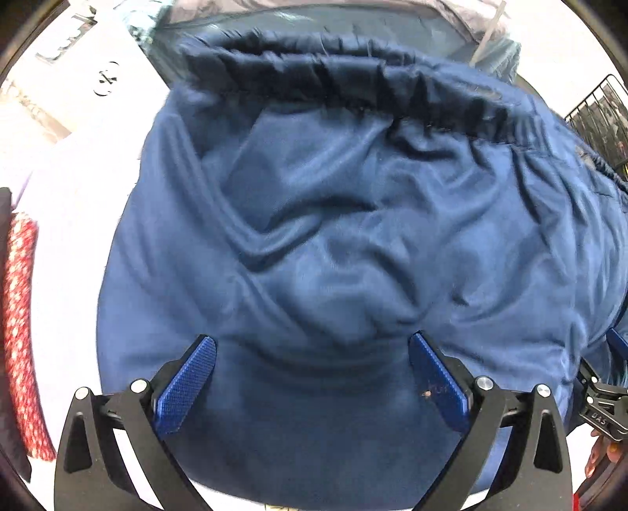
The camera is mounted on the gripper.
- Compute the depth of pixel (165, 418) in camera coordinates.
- Approximately 6 centimetres.
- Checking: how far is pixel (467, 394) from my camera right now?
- 6 centimetres, roughly.
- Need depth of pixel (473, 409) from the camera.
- Roughly 6 centimetres from the viewpoint.
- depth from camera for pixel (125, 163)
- It's about 29 centimetres away.
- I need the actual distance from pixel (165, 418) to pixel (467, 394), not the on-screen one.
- Roughly 10 centimetres in a straight line.
